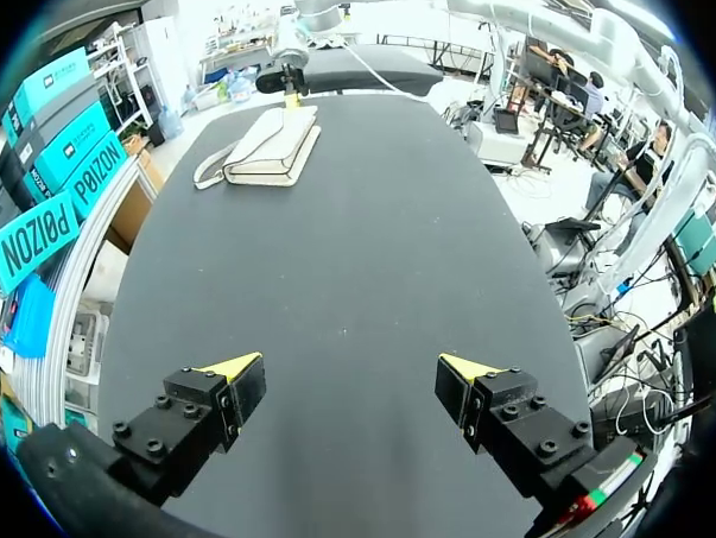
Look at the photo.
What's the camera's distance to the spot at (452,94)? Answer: 246.8 cm
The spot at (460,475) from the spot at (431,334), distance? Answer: 16.5 cm
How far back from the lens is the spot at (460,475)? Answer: 17.5 cm
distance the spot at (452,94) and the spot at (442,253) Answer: 326.9 cm
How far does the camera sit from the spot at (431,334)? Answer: 26.2 cm
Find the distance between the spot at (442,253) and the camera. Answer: 32.0 cm
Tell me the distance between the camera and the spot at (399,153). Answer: 44.7 cm
